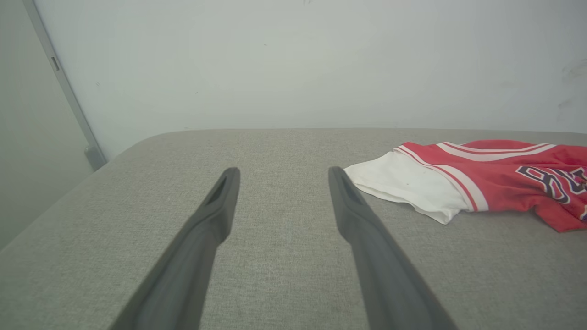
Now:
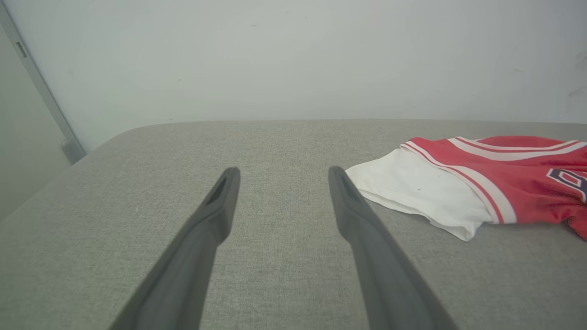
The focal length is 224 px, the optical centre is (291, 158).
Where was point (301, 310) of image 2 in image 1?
[306, 272]
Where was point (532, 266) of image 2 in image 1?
[501, 244]
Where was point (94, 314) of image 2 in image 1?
[139, 276]
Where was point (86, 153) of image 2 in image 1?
[106, 158]
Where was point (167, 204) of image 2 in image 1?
[193, 194]
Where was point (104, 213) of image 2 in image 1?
[140, 201]
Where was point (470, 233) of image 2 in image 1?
[448, 217]
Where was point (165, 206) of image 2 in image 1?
[192, 196]
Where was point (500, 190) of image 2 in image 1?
[474, 182]
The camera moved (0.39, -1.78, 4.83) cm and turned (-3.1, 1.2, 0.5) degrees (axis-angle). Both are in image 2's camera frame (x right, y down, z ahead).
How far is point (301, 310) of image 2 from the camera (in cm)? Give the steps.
Same point in image 1: (306, 272)
Lens distortion: small
With the camera's turn undone = (306, 272) rotated by (3.1, -1.2, -0.5) degrees = (302, 257)
Shift in y = 257 − 310 = -53 px
Pixels from centre = 257 − 158 = 99 px
Depth = (focal length × move down − pixels from centre × move ahead) / shift = (224 × (-1.78) − 99 × 4.83) / (-53) = (-398.72 − 478.17) / (-53) = -876.89 / (-53) = 16.5 cm
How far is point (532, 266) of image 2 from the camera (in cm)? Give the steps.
Same point in image 1: (501, 244)
Lens distortion: too large to triangulate
Depth ≈ 17.8 cm
